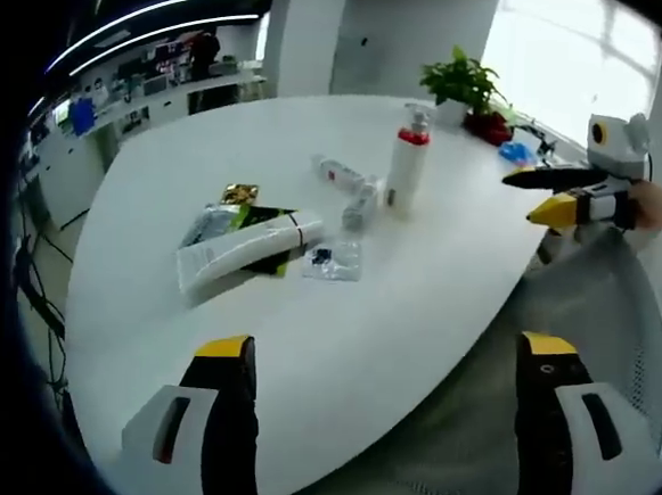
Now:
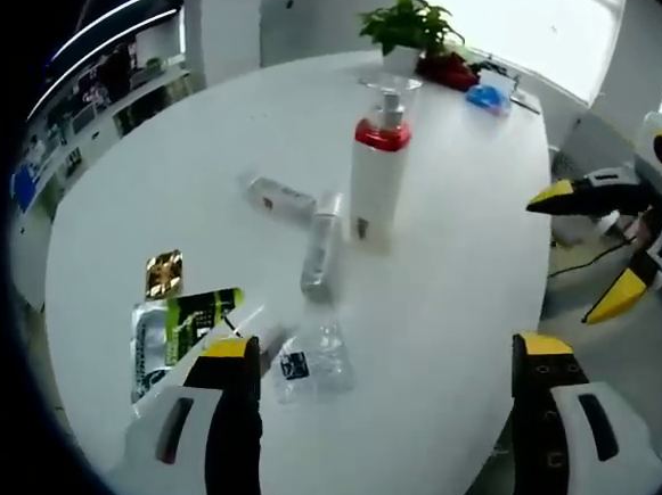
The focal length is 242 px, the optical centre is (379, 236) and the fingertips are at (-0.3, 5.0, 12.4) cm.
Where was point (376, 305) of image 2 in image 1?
[390, 242]
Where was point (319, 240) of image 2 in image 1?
[362, 196]
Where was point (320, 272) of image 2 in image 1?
[359, 208]
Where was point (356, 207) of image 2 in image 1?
[389, 183]
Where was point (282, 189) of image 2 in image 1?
[343, 168]
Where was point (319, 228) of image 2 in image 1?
[364, 192]
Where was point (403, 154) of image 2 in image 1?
[424, 150]
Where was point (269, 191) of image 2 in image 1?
[334, 168]
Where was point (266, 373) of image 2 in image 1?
[300, 257]
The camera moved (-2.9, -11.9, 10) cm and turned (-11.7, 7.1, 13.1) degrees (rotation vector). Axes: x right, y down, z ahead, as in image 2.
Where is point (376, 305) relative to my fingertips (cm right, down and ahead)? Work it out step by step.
Match in image 1: (390, 242)
Lens distortion: small
Without the rotation = (390, 242) rotated by (11.7, -7.1, -13.1) degrees = (355, 193)
Disparity in y = 193 - 305 = -112 px
Pixels from centre = 193 - 236 = -43 px
Depth = (focal length * move down - pixels from centre * move ahead) / disparity = (242 * (-11.9) - (-43) * 10) / (-112) = (-2879.8 - (-430)) / (-112) = -2449.8 / (-112) = 21.9 cm
Right of the camera: about -0.2 cm
Down from the camera: about 6.5 cm
Offset = (right, down, depth) - fingertips = (-0.2, 6.5, 21.9) - (-0.3, 5.0, 12.4) = (0.1, 1.5, 9.5) cm
If I closed now, would that point be between the fingertips? no
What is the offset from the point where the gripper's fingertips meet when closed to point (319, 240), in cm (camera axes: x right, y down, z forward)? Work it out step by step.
Match in image 1: (362, 196)
Lens distortion: small
Without the rotation = (362, 196) rotated by (11.7, -7.1, -13.1) degrees = (314, 151)
Disparity in y = 151 - 240 = -89 px
Pixels from centre = 151 - 236 = -85 px
Depth = (focal length * move down - pixels from centre * move ahead) / disparity = (242 * (-11.9) - (-85) * 10) / (-89) = (-2879.8 - (-850)) / (-89) = -2029.8 / (-89) = 22.8 cm
Right of the camera = (x - centre x) * depth / focal length = (319 - 379) * 22.8 / 242 = -5.7 cm
Down from the camera = (y - centre y) * depth / focal length = (240 - 236) * 22.8 / 242 = 0.4 cm
Offset = (right, down, depth) - fingertips = (-5.7, 0.4, 22.8) - (-0.3, 5.0, 12.4) = (-5.4, -4.6, 10.4) cm
If I closed now, would that point be between the fingertips? no
